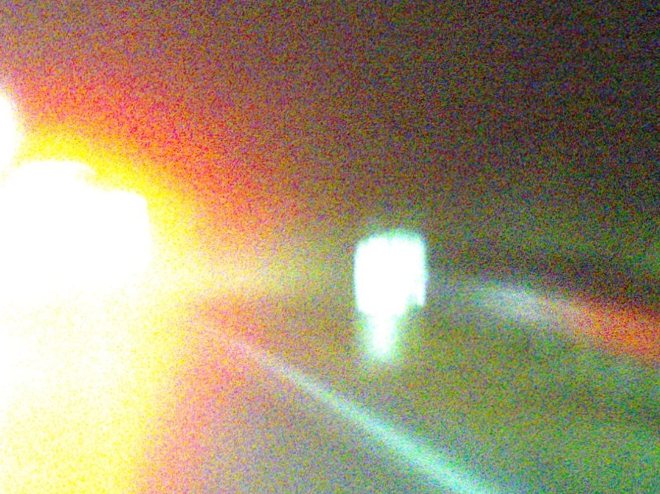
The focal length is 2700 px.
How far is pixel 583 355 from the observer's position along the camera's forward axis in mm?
22949

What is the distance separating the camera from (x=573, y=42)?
136 feet

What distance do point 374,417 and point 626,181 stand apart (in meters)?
18.7

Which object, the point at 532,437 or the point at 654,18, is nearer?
the point at 532,437

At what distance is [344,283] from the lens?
2368 centimetres

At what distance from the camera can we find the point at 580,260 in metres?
35.5

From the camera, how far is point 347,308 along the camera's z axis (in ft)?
78.0

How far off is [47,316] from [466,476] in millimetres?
13968

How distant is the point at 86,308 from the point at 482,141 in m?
17.0

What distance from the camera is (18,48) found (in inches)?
3055

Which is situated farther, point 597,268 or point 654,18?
point 597,268

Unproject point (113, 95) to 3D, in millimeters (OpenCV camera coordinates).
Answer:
(-6288, -4379, 78210)

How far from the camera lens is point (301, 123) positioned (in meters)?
55.6

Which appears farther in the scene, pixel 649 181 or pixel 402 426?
pixel 649 181

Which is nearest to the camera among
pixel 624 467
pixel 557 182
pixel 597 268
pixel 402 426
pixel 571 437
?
pixel 624 467

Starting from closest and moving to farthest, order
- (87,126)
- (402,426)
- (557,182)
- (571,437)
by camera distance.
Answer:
(571,437), (402,426), (557,182), (87,126)

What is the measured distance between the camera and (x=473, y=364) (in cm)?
2323

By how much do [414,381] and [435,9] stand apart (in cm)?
2420

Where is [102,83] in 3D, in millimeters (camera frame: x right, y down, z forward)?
(-6598, -4733, 78198)

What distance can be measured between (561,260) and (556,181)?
165 inches

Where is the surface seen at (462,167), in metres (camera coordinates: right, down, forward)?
(2.27, -1.35, 46.19)

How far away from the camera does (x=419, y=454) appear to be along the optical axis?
634 inches

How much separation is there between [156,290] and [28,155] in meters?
50.0
